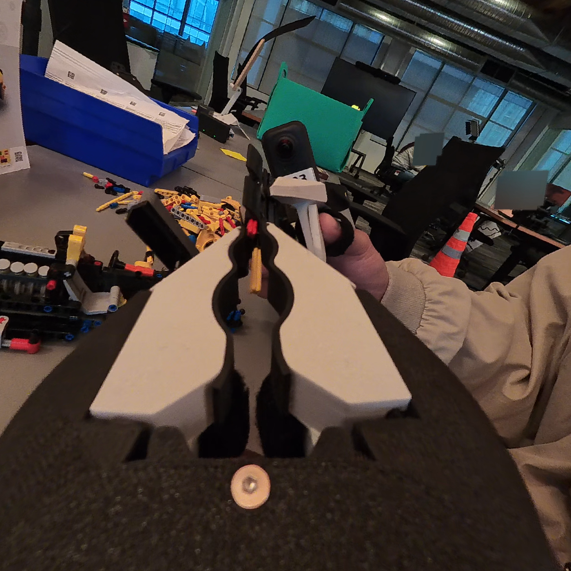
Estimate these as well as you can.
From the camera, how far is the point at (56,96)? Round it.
about 42 cm
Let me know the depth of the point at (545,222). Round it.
about 315 cm
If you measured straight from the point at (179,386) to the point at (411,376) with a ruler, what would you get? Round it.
about 5 cm
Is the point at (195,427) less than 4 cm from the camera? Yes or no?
no
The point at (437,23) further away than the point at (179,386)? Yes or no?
yes
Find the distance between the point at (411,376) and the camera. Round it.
about 8 cm
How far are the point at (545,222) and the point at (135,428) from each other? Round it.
about 392 cm
